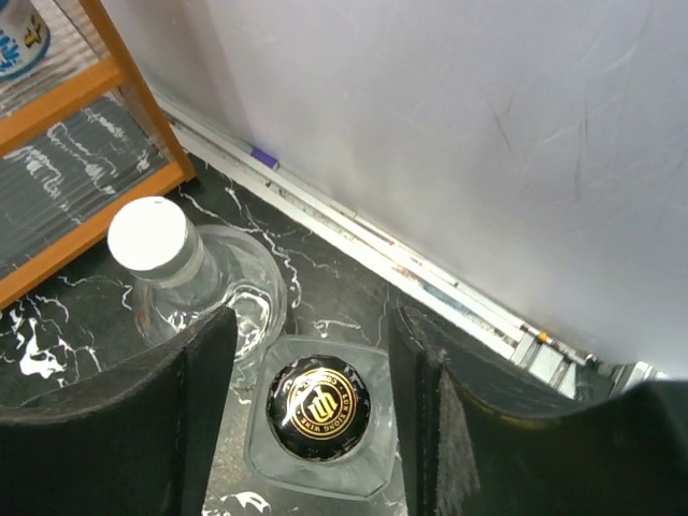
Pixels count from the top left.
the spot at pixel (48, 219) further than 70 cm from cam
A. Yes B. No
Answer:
B
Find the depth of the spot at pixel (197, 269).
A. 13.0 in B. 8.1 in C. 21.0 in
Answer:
B
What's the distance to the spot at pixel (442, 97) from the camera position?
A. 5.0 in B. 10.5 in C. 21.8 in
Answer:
B
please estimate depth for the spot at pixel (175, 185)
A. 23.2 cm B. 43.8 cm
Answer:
B
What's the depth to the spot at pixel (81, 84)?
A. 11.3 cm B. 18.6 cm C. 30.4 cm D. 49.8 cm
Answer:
C
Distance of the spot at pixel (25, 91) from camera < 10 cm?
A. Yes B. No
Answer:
B
